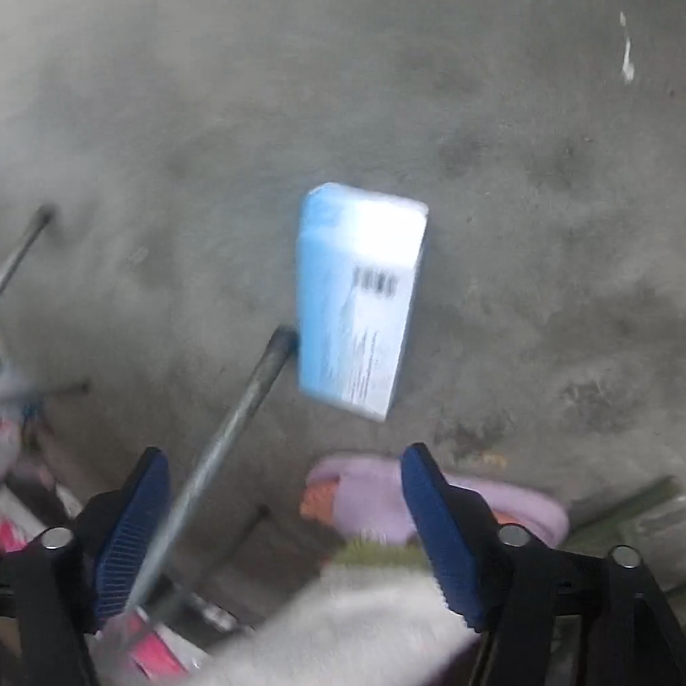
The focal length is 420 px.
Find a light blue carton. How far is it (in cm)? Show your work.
Position in the image: (358, 299)
Endpoints: (296, 290), (410, 312)
Size in the image = sqrt((410 - 296)**2 + (312 - 290)**2) = 116 px
Real size ~ 7.0 cm
Distance = focal length * real size / size in the image = 420 * 7.0 / 116 = 25.3 cm
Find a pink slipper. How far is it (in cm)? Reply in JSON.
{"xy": [371, 487], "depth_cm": 33.3}
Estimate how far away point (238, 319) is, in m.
0.305
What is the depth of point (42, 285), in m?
0.459
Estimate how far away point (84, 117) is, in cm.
25.0
